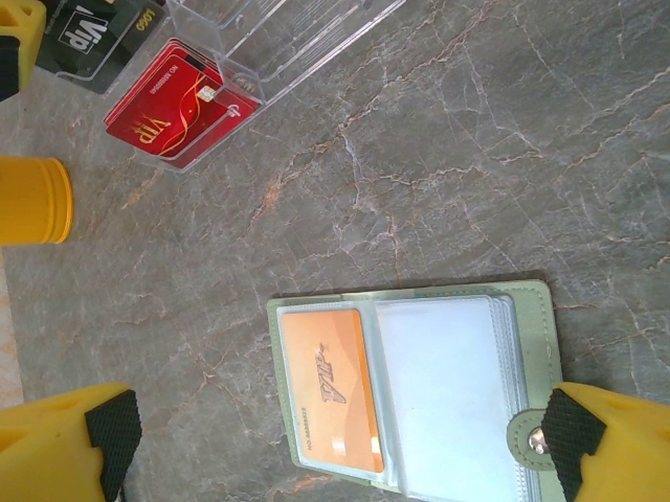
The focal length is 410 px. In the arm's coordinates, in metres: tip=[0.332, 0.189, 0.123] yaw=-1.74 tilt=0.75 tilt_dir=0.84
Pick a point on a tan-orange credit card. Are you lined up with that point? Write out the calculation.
Tan-orange credit card: at (330, 387)
Going straight down, the gripper lands at: (489, 314)
Error right in the picture ~ -0.081 m
Error up in the picture ~ -0.051 m
Picture right, in the arm's axes = (cos(yaw), sin(yaw)) = (cos(-1.74), sin(-1.74)) = (-0.168, -0.986)
Picture up, in the arm's axes = (-sin(yaw), cos(yaw)) = (0.986, -0.168)
Move = error right * picture right + error up * picture up = -0.081 * (-0.168, -0.986) + (-0.051) * (0.986, -0.168) = (-0.037, 0.088) m
New position = tip + move = (0.332, 0.189) + (-0.037, 0.088) = (0.295, 0.277) m
Distance to move = sqrt((-0.037)**2 + 0.088**2) = 0.095 m
Lined up (within 0.02 m)? 0.095 >= 0.02, so no
